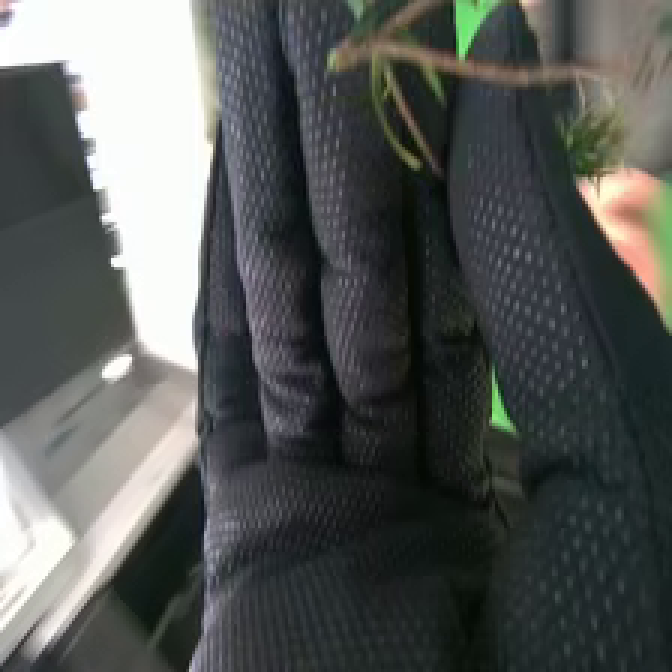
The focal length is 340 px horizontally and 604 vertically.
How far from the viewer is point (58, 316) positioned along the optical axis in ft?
2.36

